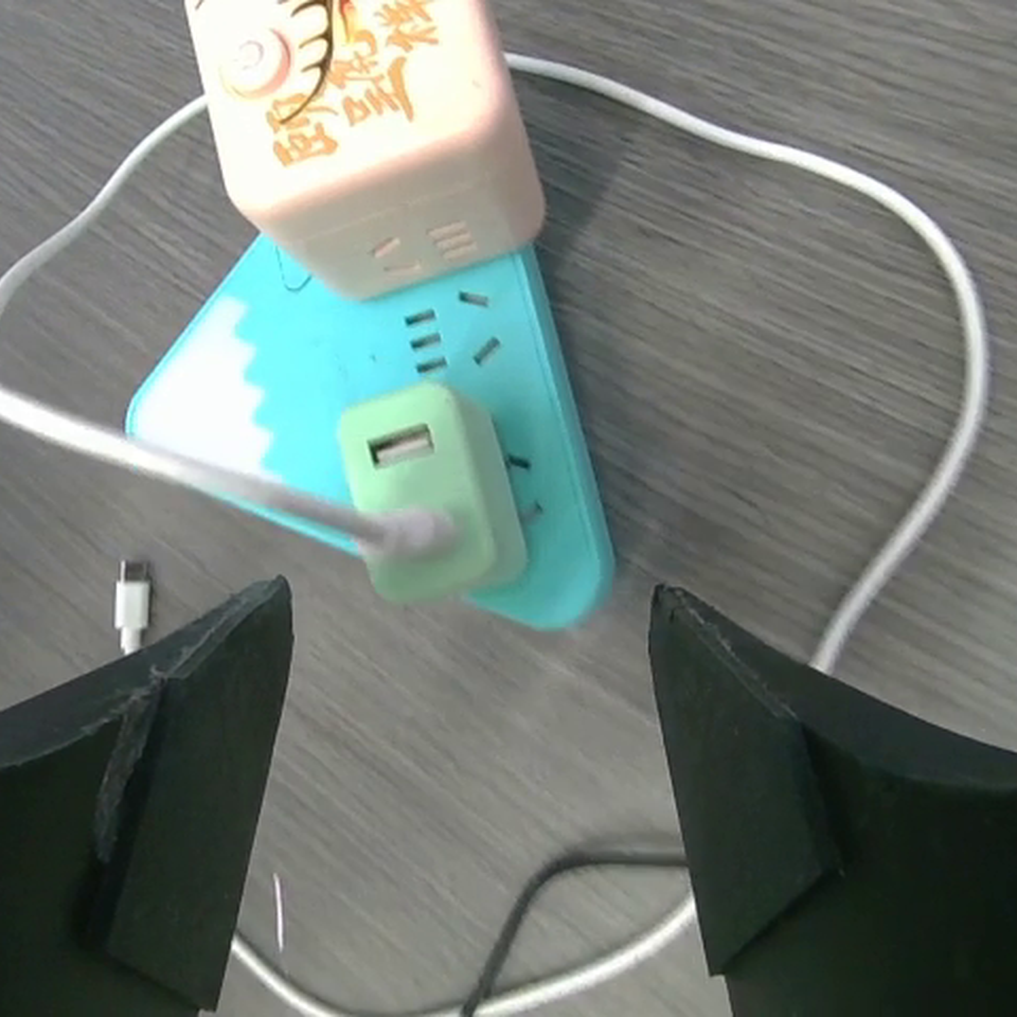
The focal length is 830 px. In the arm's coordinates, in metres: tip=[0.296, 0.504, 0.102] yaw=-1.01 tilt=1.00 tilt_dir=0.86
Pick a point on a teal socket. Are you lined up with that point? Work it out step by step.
Teal socket: pixel (551, 498)
Spot straight below the gripper: (555, 597)
Offset right in the picture ≈ -0.001 m
Offset up in the picture ≈ 0.023 m
Picture right, in the arm's axes = (cos(yaw), sin(yaw)) = (cos(-1.01), sin(-1.01)) = (0.532, -0.847)
Picture up, in the arm's axes = (-sin(yaw), cos(yaw)) = (0.847, 0.532)
Move = offset right × picture right + offset up × picture up = -0.001 × (0.532, -0.847) + 0.023 × (0.847, 0.532) = (0.019, 0.013) m
New position = tip + move = (0.296, 0.504) + (0.019, 0.013) = (0.315, 0.517) m
Distance to move = √(0.019² + 0.013²) = 0.023 m
Lined up (within 0.02 m)? 0.023 ≥ 0.02, so no
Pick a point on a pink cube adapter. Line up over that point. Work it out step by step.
Pink cube adapter: pixel (361, 119)
Spot straight below the gripper: (555, 597)
Offset right in the picture ≈ -0.015 m
Offset up in the picture ≈ 0.087 m
Picture right, in the arm's axes = (cos(yaw), sin(yaw)) = (cos(-1.01), sin(-1.01)) = (0.532, -0.847)
Picture up, in the arm's axes = (-sin(yaw), cos(yaw)) = (0.847, 0.532)
Move = offset right × picture right + offset up × picture up = -0.015 × (0.532, -0.847) + 0.087 × (0.847, 0.532) = (0.066, 0.059) m
New position = tip + move = (0.296, 0.504) + (0.066, 0.059) = (0.362, 0.563) m
Distance to move = √(0.066² + 0.059²) = 0.089 m
Lined up before the move (within 0.02 m)? 0.089 ≥ 0.02, so no
